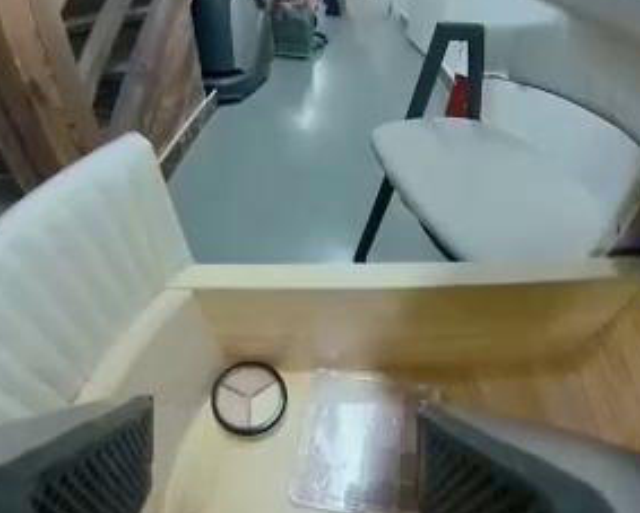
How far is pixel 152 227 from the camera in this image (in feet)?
0.45

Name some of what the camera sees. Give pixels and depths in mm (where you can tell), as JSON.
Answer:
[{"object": "round compact", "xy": [249, 401], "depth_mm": 210}, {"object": "clear square makeup case", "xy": [360, 448]}]

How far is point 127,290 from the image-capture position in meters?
0.14

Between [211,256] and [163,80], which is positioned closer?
[211,256]

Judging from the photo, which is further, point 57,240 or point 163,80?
point 163,80

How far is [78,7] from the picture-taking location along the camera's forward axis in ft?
3.56

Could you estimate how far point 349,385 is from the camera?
0.23 m

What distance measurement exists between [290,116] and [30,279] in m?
1.74

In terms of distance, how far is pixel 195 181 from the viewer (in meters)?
1.27

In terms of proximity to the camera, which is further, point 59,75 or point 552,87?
point 552,87

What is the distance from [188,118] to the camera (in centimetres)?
141.4

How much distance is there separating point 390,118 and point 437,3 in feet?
3.90

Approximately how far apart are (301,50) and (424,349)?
2645mm

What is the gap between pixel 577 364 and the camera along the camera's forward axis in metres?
0.22

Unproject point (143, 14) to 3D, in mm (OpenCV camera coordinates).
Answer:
(-637, -895, 982)

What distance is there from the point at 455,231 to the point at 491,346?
28.4 cm

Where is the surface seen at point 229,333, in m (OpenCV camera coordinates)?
(-0.053, 0.046, 0.195)

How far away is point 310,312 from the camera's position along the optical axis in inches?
7.00
